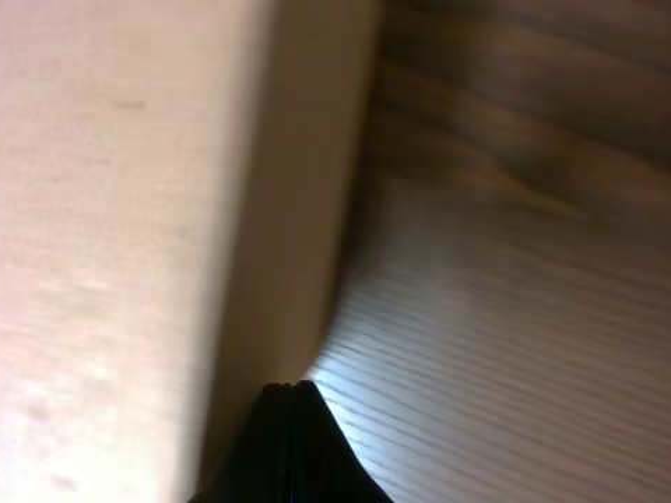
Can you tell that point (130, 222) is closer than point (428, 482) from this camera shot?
Yes

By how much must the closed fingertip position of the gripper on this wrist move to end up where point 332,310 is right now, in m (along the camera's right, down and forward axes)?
(0.008, -0.012, 0.077)

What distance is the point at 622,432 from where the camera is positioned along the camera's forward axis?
15.8 cm

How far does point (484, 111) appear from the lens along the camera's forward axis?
15.5cm

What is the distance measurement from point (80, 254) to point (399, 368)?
0.379 feet

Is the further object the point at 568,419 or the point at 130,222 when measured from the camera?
the point at 568,419

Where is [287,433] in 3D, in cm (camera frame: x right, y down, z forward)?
(-0.8, 3.0, 7.3)

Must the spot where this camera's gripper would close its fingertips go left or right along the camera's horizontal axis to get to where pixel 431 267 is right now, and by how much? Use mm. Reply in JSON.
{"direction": "right", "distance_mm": 43}

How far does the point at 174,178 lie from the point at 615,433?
0.527 ft

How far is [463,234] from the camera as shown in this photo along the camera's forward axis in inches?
6.30

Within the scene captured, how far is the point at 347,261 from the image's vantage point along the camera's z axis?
0.554ft

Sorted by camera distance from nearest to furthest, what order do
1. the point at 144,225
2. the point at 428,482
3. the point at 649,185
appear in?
the point at 144,225
the point at 649,185
the point at 428,482

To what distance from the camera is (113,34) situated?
102 millimetres

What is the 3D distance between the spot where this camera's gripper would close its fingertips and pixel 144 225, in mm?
53

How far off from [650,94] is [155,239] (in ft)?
0.492

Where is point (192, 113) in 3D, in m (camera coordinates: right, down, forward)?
(-0.032, -0.031, 0.099)

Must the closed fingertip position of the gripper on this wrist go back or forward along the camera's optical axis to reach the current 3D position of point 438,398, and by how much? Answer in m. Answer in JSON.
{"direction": "forward", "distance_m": 0.073}

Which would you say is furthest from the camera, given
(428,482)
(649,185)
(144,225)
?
(428,482)

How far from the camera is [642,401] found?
0.510ft

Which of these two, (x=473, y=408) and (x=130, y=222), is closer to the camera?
(x=130, y=222)

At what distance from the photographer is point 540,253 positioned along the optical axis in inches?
6.15

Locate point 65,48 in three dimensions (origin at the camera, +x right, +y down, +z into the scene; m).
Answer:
(-0.066, -0.050, 0.104)

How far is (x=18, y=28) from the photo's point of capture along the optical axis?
0.350 feet

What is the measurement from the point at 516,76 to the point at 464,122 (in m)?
0.021

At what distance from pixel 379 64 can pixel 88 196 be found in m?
0.106

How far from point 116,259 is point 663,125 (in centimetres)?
16.1

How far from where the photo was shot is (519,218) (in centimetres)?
15.6
